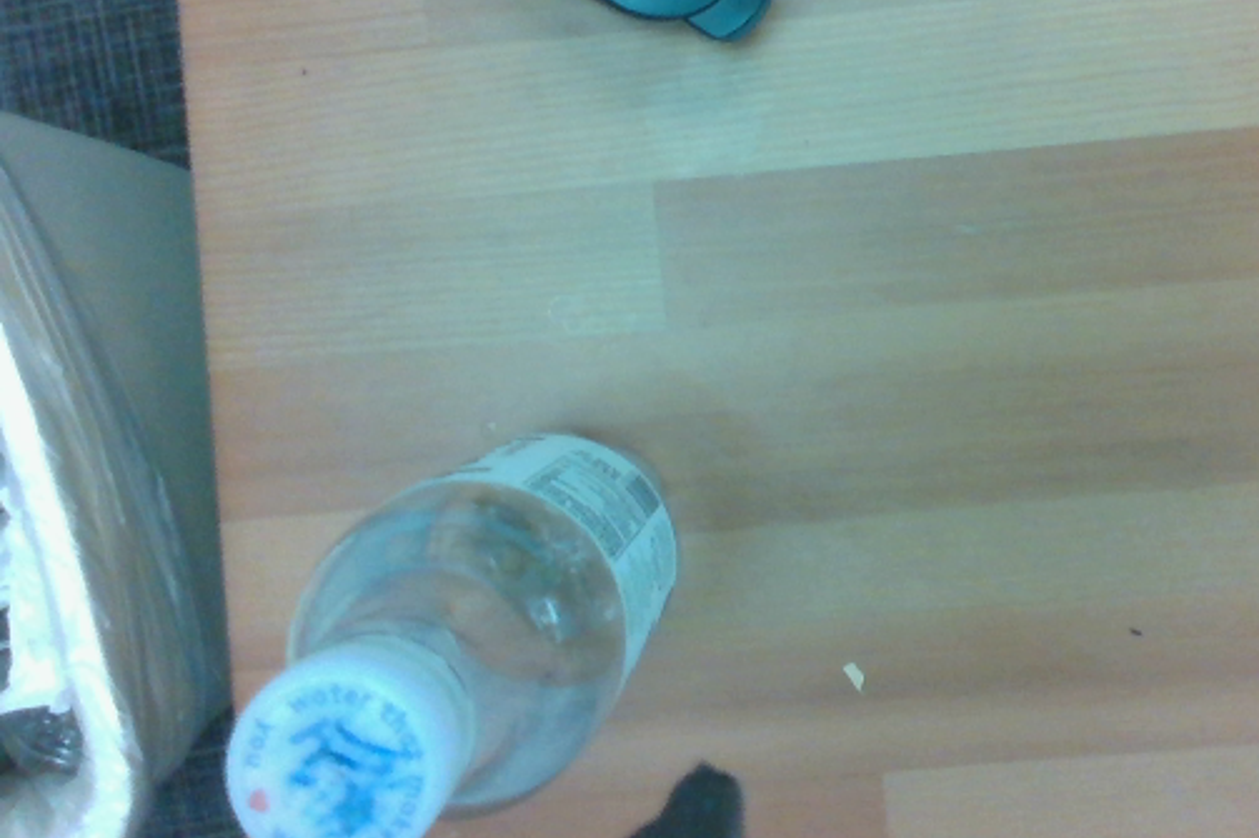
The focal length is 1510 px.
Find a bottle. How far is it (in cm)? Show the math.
Location: (469, 629)
Edges: (310, 585), (592, 732)
Size in the image = sqrt((592 - 310)^2 + (732 - 585)^2) = 318 px
Physical size ≈ 6.1 cm
Depth = focal length * physical size / size in the image = 1510 * 6.1 / 318 = 29.0 cm
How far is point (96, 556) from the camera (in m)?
0.52
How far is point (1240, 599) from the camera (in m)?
0.43
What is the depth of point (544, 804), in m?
0.43
